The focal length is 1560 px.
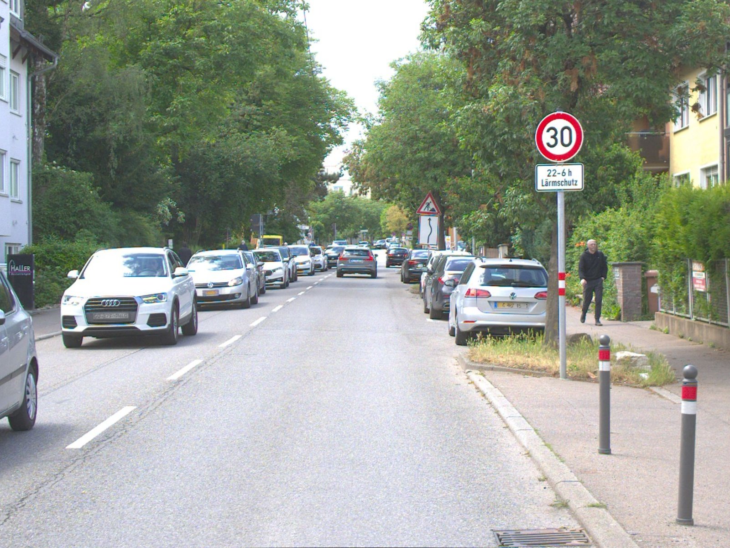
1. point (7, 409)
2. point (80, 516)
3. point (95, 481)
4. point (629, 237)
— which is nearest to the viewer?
point (80, 516)

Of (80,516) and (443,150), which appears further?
(443,150)

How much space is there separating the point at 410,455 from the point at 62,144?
4473 cm

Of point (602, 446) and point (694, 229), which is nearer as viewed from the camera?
point (602, 446)

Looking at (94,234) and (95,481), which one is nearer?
(95,481)

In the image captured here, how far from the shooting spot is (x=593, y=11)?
19351mm

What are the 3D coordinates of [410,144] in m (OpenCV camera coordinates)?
(1.48, -4.17, 50.56)

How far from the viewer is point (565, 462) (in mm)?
11244

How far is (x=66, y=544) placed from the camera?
324 inches

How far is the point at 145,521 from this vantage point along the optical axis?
903cm

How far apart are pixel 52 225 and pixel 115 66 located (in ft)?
21.6

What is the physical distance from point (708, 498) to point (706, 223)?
1547 centimetres

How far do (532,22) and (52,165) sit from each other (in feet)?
119

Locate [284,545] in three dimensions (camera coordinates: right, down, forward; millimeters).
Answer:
(-429, 1440, 8360)

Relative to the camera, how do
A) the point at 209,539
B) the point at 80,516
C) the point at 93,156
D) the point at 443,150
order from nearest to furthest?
the point at 209,539 < the point at 80,516 < the point at 443,150 < the point at 93,156

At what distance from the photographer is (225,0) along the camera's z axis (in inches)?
2329

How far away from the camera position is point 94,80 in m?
52.6

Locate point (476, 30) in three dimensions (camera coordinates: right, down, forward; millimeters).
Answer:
(1509, -3286, 21243)

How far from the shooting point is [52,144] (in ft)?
177

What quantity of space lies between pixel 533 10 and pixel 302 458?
9083mm

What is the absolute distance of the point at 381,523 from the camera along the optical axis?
9.01 meters

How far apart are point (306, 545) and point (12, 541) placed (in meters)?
1.58

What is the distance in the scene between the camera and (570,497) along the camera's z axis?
9866 millimetres
